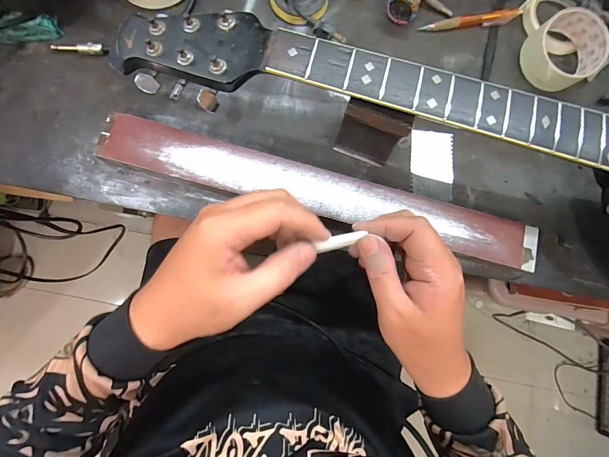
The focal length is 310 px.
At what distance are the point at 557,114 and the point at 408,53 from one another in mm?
196

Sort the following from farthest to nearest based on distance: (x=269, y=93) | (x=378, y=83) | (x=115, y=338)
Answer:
1. (x=269, y=93)
2. (x=378, y=83)
3. (x=115, y=338)

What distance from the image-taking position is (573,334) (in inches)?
42.79

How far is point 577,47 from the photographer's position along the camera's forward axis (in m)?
0.41

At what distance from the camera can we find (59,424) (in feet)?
0.79

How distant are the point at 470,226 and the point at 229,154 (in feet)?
0.89

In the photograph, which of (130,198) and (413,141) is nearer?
(130,198)

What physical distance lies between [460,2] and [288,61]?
322 mm

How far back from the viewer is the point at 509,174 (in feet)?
1.26

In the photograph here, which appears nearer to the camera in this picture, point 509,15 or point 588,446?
point 509,15

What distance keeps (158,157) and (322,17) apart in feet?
0.89

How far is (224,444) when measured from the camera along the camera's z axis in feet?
0.89

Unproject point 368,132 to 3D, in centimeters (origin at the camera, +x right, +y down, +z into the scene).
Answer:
(6.8, -10.1, 33.0)

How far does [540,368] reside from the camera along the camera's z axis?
3.570ft

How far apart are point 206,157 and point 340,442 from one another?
30.3 centimetres

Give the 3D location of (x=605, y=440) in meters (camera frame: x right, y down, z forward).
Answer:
(1.020, 0.719, 1.063)

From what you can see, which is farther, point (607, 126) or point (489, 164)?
point (489, 164)

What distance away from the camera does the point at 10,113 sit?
34.4 centimetres

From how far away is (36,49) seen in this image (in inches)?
14.33

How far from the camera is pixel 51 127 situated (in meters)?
0.35

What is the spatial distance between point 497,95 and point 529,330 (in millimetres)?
1176

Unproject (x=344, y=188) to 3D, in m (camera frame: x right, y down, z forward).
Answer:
(0.043, -0.042, 0.336)

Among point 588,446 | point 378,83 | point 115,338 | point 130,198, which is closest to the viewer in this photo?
point 115,338
